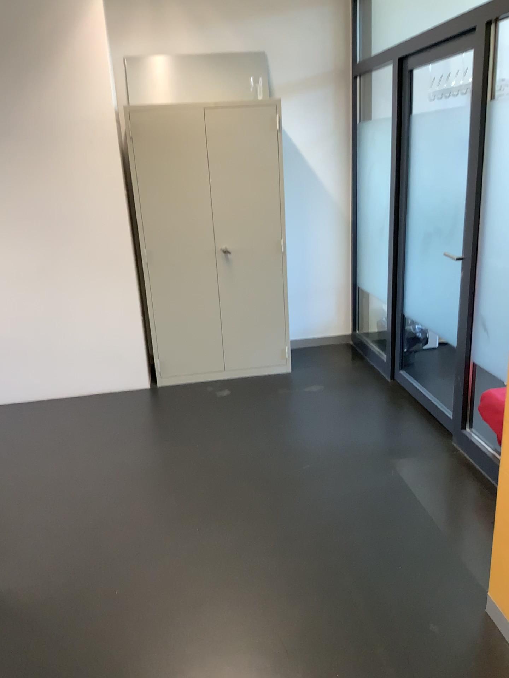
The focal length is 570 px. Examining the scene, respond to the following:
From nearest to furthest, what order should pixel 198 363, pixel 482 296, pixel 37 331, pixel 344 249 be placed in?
1. pixel 482 296
2. pixel 37 331
3. pixel 198 363
4. pixel 344 249

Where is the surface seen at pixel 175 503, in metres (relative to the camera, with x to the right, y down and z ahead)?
(-0.37, 0.82, 2.69)

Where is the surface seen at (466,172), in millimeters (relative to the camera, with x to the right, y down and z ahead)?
(1000, -748, 2652)

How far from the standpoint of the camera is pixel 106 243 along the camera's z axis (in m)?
3.78

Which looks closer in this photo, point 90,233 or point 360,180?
point 90,233

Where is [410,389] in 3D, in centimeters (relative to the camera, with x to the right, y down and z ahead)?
(104, 38, 373)

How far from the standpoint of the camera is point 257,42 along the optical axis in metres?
4.02

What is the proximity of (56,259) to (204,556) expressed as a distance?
7.52 ft

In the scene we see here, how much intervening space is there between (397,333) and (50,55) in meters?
2.89

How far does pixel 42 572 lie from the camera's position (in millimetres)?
2283

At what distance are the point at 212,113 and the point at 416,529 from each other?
2.72 metres

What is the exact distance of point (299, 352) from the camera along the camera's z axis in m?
4.69

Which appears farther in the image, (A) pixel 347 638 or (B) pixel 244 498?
(B) pixel 244 498

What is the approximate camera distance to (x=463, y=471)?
9.22ft

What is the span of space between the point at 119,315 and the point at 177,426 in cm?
96

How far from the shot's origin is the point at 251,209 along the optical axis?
384 centimetres

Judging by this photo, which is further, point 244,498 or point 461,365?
point 461,365

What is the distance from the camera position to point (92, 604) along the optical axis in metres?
2.10

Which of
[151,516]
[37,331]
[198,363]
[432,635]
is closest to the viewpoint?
[432,635]

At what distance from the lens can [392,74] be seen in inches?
130

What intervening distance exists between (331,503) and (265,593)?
63 centimetres

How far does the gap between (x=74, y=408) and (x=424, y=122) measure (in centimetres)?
319

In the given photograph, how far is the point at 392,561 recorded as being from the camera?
2.23 m
